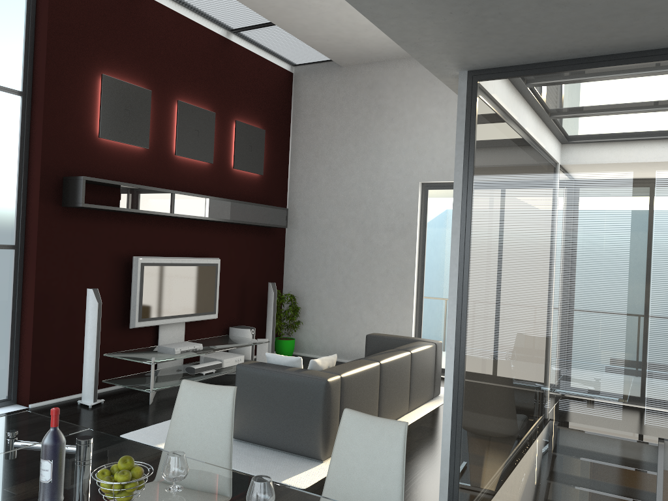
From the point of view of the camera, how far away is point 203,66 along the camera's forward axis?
296 inches

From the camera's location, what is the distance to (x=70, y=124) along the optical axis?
5.89 meters

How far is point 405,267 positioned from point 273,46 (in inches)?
148

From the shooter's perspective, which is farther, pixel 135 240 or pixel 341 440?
pixel 135 240

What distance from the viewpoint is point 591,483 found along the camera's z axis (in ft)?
9.45

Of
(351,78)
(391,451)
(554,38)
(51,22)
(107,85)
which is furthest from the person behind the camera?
(351,78)

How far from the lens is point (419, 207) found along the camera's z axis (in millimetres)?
8232

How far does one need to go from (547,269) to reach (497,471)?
112 cm

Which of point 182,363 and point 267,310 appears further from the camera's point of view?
point 267,310

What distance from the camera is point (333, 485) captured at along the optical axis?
247 centimetres

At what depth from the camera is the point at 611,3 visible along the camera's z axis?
2322 millimetres

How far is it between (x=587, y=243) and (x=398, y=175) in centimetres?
556

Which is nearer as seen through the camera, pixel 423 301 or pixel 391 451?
pixel 391 451

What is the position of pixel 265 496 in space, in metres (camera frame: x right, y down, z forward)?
(-0.23, 0.82, 1.93)

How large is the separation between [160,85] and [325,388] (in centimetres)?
437

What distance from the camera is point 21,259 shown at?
570cm

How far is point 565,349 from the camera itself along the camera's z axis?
9.69ft

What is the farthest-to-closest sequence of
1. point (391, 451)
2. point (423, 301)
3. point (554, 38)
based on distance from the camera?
point (423, 301) → point (554, 38) → point (391, 451)

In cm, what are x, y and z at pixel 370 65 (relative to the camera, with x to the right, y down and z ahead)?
(54, -276, 865)

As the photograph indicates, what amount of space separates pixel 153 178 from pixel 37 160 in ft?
4.70

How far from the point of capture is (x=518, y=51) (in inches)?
114

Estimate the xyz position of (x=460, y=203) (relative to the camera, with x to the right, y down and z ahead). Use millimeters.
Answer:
(711, -265, 3240)

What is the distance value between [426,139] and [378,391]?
4135mm
